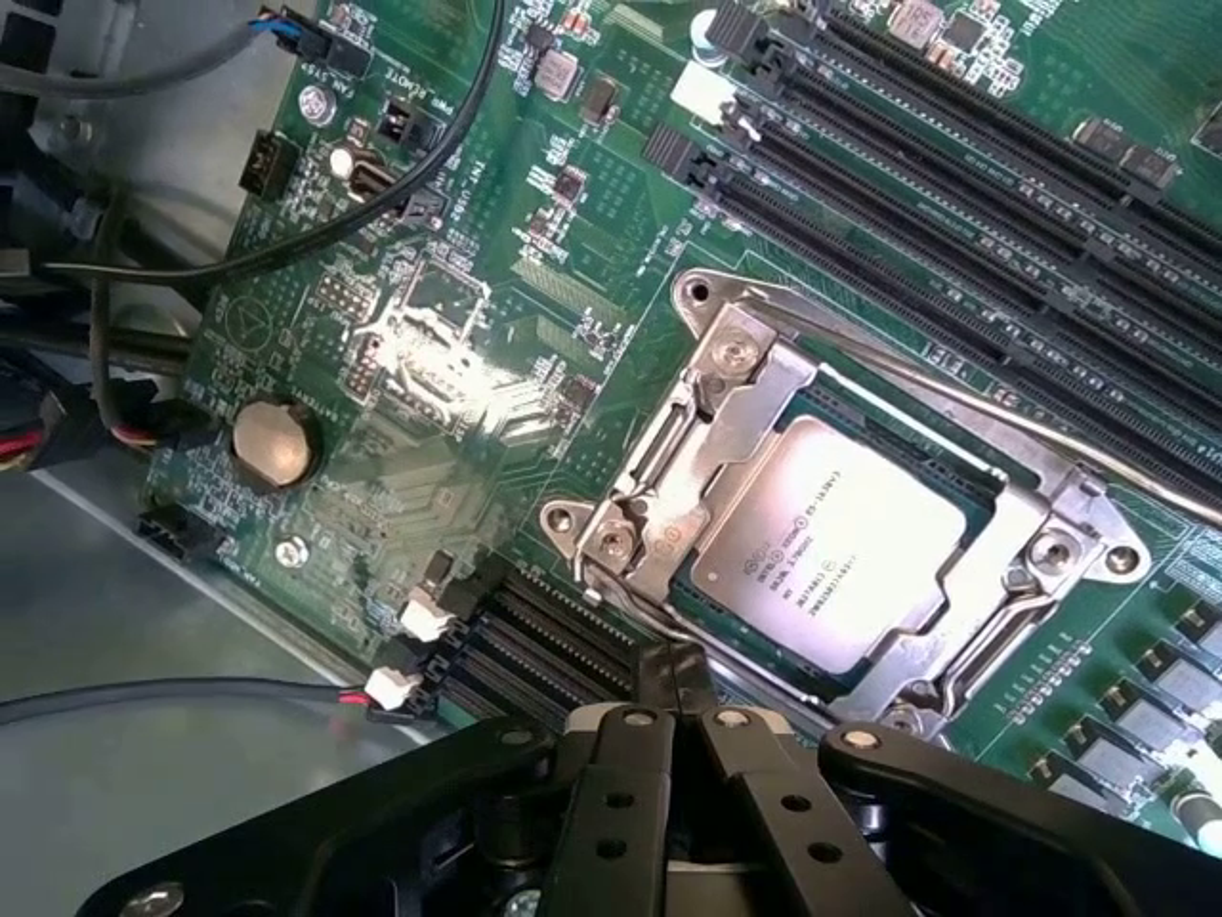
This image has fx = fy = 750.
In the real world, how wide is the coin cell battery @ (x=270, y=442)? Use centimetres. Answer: Just about 2.1 cm.
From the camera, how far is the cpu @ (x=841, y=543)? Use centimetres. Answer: I'd say 14.4 cm.
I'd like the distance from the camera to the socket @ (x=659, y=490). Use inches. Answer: The camera is 6.0 in from the socket @ (x=659, y=490).
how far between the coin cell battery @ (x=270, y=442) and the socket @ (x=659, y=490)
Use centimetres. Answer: The distance is about 9.1 cm.
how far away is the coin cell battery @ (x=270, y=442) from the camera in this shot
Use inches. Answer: 6.8 in, roughly.
